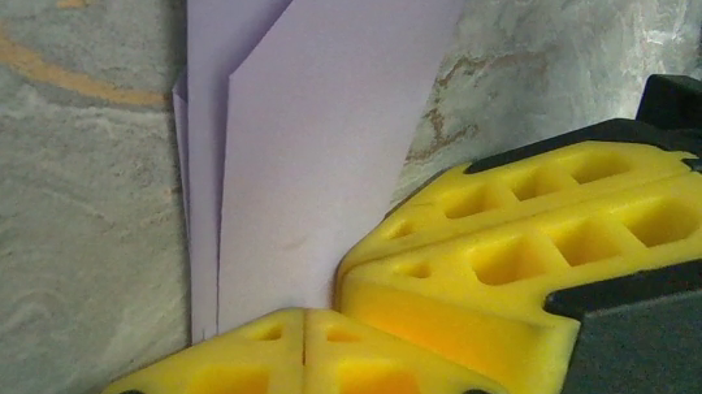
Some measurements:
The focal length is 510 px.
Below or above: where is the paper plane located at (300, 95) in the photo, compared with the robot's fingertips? above
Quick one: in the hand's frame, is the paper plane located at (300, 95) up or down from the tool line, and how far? up: 4.4 cm
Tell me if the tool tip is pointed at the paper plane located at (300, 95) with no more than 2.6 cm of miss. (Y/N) N
